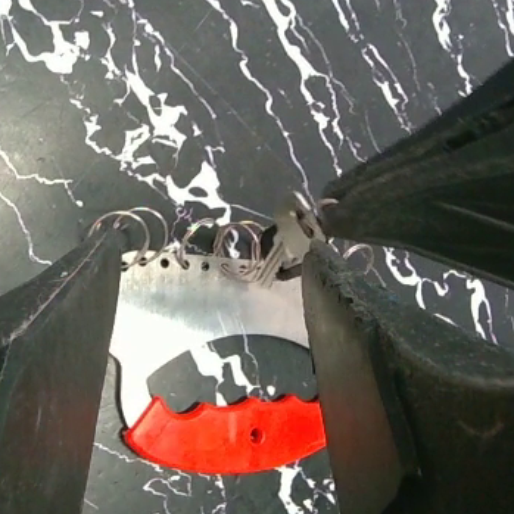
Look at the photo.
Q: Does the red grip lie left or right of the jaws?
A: right
